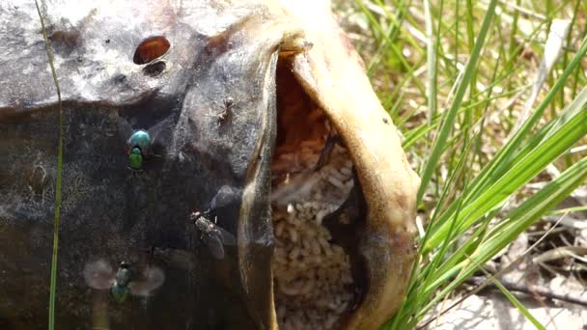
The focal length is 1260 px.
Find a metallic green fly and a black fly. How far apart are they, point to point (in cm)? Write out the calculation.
Metallic green fly: at (123, 279), depth ≈ 25.9 cm
Black fly: at (212, 234), depth ≈ 25.5 cm
Difference across the image ≈ 2.1 cm
Depth difference = 25.9 − 25.5 = 0.4 cm
Total distance = √(difference across the image² + depth difference²) = √(2.1² + 0.4²) = 2.1 cm
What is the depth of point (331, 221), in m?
0.283
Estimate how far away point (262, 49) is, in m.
0.263
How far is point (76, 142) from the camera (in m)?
0.257
